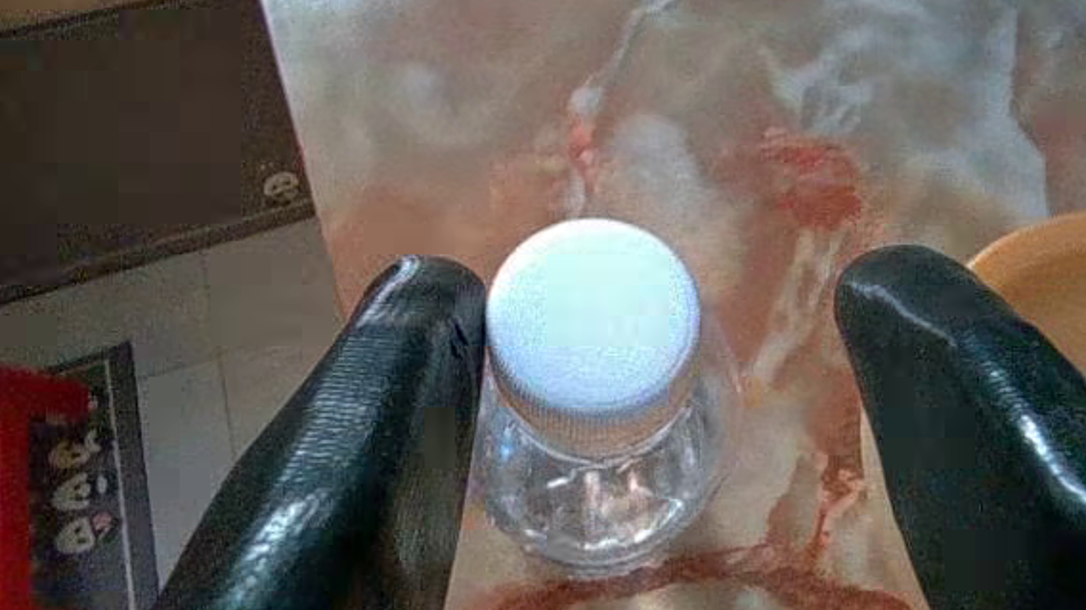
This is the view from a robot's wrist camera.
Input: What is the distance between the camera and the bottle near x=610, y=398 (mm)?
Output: about 91 mm
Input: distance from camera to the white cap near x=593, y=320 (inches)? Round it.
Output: about 4 in
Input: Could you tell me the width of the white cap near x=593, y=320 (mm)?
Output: about 26 mm
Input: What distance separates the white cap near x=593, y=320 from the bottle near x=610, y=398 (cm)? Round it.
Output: about 1 cm
